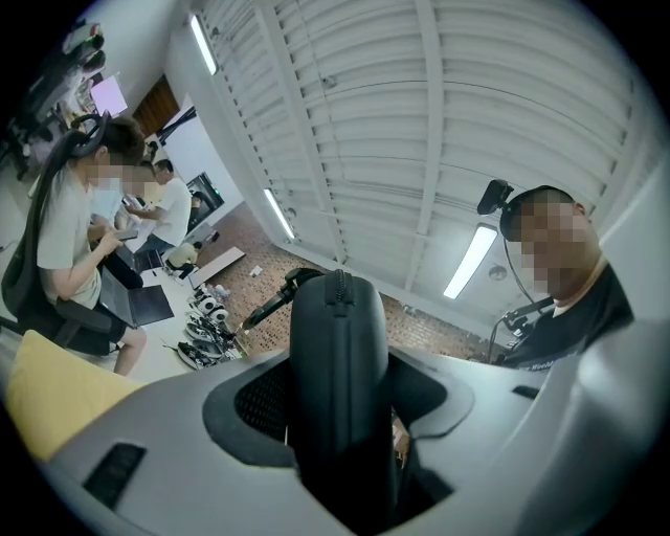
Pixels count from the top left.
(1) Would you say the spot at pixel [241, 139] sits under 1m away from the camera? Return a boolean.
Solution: False
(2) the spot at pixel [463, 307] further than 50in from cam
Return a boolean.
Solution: True
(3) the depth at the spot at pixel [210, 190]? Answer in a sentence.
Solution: Along the camera's viewing axis, the spot at pixel [210, 190] is 5600mm out.
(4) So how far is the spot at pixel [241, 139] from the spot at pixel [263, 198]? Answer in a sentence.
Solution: Taking depth into account, the spot at pixel [241, 139] and the spot at pixel [263, 198] are 1335mm apart.
